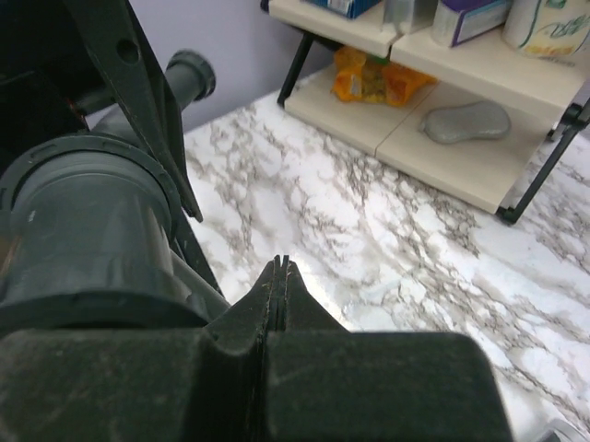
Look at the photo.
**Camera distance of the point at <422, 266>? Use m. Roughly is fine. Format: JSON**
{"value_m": 0.57}

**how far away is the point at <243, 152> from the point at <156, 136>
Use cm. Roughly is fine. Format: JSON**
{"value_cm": 59}

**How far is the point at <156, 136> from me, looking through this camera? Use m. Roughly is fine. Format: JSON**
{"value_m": 0.16}

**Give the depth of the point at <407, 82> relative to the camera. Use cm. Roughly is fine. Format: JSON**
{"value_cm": 70}

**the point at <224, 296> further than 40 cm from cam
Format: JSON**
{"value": true}

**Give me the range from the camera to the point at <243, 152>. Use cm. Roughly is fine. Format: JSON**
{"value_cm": 74}

